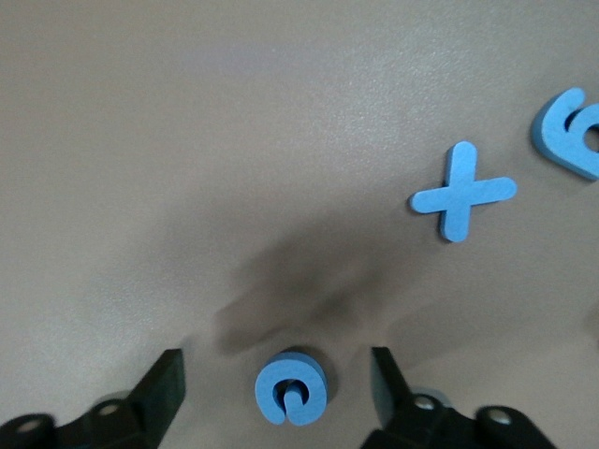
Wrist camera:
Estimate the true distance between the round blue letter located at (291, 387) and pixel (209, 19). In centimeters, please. 15.8
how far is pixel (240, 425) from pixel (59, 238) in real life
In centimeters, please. 11.9
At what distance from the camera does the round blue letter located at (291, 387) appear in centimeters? 15.7
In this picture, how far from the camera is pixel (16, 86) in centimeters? 15.6
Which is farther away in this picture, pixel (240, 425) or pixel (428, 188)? pixel (240, 425)
